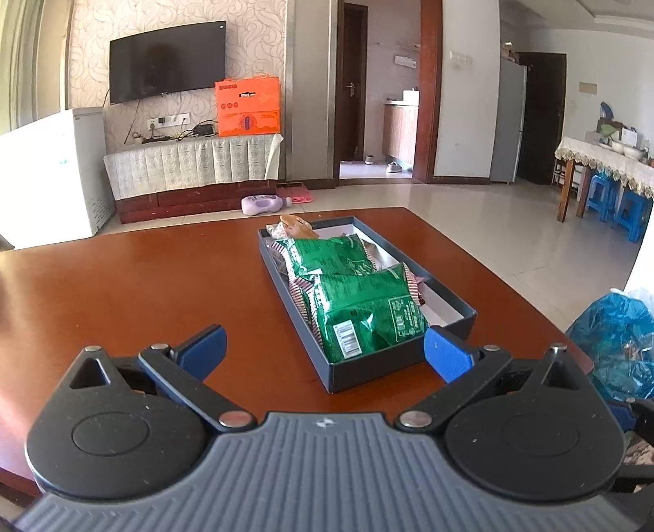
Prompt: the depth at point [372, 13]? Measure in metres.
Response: 2.98

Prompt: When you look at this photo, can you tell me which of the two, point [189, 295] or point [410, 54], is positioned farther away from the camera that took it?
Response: point [410, 54]

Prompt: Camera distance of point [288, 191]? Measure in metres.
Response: 2.30

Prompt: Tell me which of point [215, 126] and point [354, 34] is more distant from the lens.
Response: point [354, 34]

